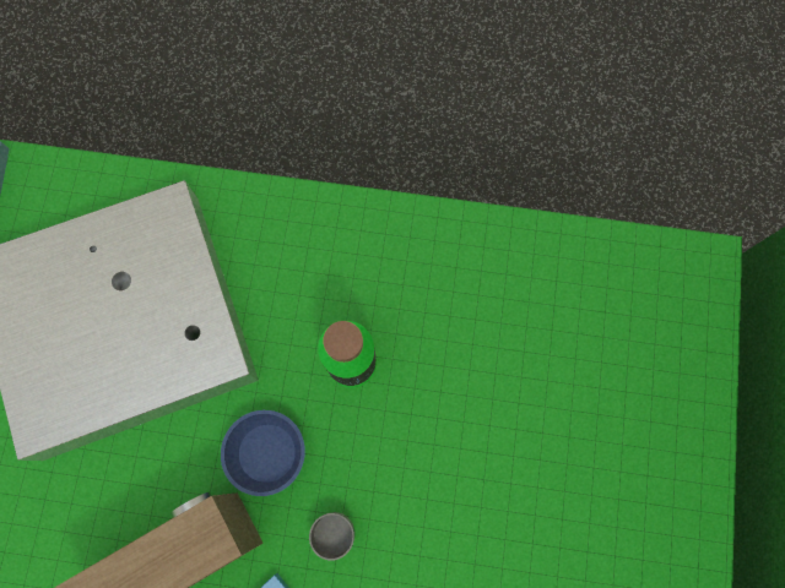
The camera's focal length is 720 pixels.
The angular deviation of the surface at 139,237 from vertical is 90 degrees.
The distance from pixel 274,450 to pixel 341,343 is 155 mm.
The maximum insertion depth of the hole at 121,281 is 25 mm.
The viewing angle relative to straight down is 14 degrees.
